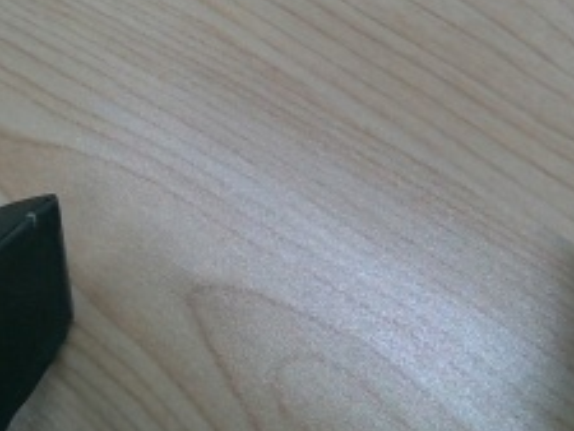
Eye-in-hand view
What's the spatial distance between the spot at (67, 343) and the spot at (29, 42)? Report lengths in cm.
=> Around 6.9 centimetres, point to point.
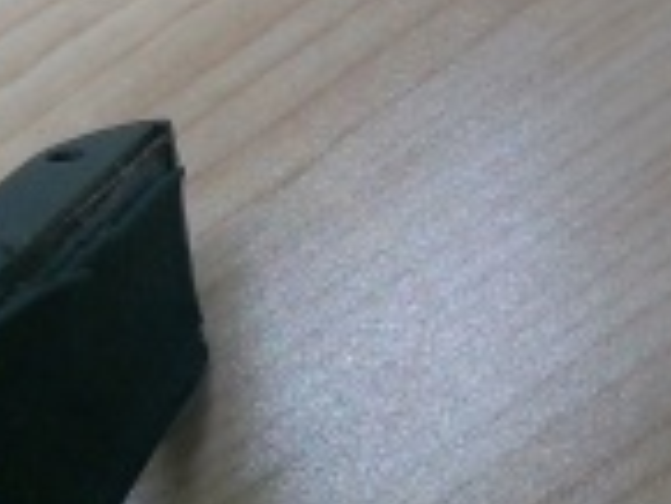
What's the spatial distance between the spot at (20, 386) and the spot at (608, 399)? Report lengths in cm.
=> Around 5.3 centimetres, point to point.
